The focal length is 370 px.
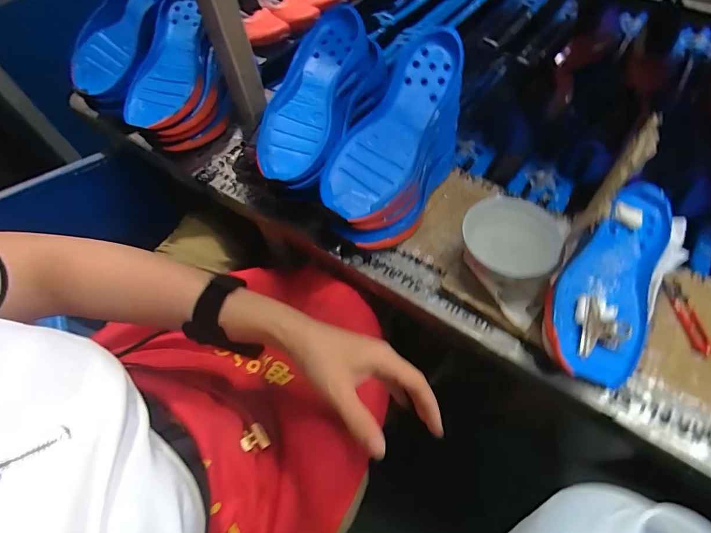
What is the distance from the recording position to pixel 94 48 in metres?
0.66

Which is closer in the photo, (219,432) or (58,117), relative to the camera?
(219,432)

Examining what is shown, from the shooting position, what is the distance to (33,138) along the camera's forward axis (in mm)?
1719

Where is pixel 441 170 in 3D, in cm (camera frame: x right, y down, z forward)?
(13.0, -14.3, 54.1)

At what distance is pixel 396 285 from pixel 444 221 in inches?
4.63

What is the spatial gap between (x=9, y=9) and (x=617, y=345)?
1.96m

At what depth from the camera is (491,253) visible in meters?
0.41

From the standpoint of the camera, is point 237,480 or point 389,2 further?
point 389,2

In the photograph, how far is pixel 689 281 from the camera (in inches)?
16.95

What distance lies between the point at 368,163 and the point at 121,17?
543mm

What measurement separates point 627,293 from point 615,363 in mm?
82

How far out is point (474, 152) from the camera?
2.114ft

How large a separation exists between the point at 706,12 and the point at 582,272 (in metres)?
0.92

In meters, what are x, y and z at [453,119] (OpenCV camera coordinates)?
(0.137, -0.204, 0.503)

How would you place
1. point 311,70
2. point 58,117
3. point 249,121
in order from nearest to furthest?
point 311,70 < point 249,121 < point 58,117

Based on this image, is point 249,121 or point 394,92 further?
point 249,121

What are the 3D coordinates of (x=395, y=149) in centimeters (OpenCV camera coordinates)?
(5.2, -14.5, 45.3)

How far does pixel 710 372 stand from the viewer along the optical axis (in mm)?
371

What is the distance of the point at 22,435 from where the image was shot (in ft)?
0.64

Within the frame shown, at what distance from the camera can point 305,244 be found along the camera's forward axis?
540 millimetres

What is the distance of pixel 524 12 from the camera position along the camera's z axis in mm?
901

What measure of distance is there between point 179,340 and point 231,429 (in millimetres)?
193

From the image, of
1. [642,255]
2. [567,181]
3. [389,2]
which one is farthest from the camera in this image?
[389,2]
